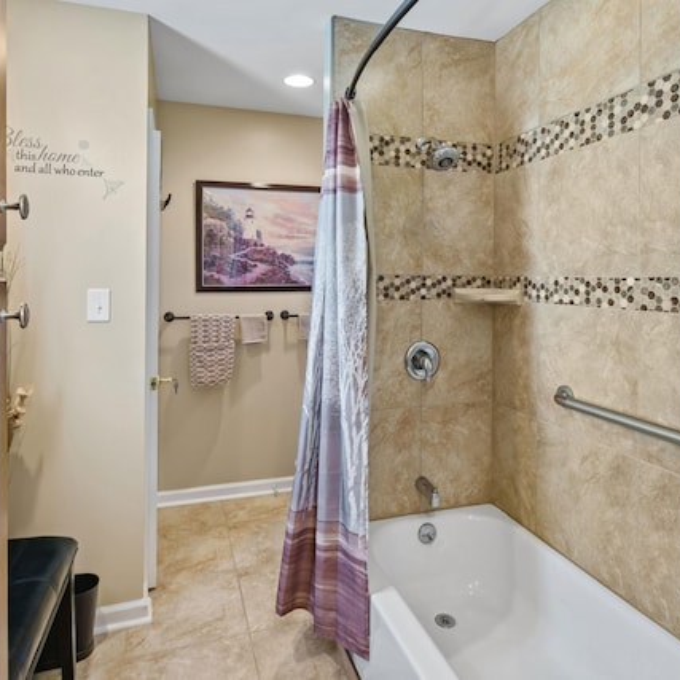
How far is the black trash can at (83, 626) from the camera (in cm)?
196.3
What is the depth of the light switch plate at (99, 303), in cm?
207.4
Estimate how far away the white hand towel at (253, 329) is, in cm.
331.8
